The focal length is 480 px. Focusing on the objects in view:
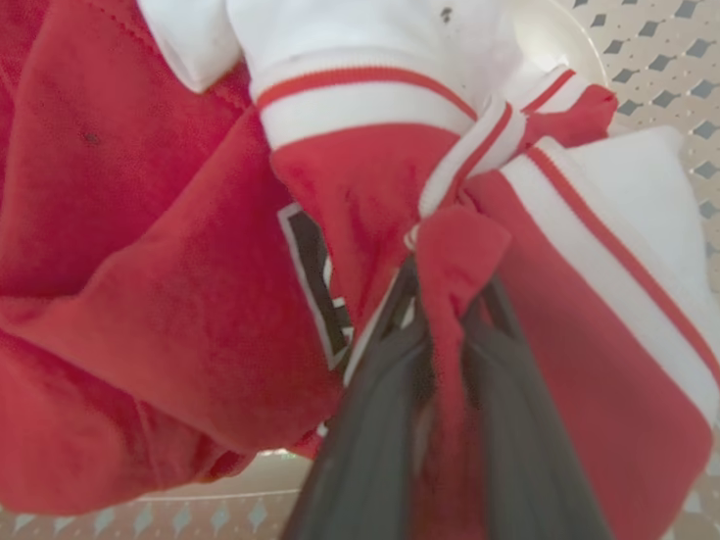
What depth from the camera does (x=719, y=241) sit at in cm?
12.2

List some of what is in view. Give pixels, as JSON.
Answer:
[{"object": "striped garment", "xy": [382, 122]}]

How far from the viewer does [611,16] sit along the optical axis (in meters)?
0.140

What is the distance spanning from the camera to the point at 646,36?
133 mm

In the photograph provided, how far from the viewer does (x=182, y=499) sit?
0.188 metres

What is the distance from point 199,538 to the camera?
0.175 meters

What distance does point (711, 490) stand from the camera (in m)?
0.119
